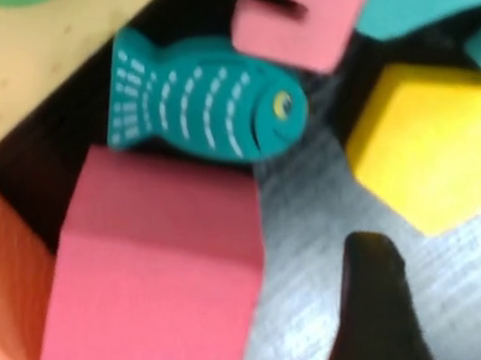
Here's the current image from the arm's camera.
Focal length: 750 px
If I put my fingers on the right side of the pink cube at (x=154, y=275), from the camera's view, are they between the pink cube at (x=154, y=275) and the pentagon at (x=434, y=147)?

yes

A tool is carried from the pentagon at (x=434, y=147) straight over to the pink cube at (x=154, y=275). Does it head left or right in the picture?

left

